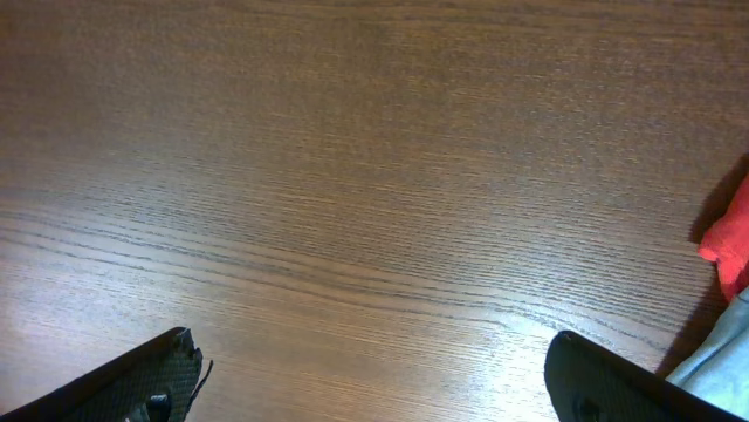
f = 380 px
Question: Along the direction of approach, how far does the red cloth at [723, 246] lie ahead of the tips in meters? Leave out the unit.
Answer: 0.097

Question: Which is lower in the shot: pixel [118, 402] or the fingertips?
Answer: pixel [118, 402]

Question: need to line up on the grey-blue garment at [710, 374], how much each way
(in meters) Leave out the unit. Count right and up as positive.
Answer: (0.190, -0.100)

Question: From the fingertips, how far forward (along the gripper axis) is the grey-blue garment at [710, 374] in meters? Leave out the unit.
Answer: 0.084

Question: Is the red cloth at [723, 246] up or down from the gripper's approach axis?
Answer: down

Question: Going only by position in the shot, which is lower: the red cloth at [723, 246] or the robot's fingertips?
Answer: the robot's fingertips

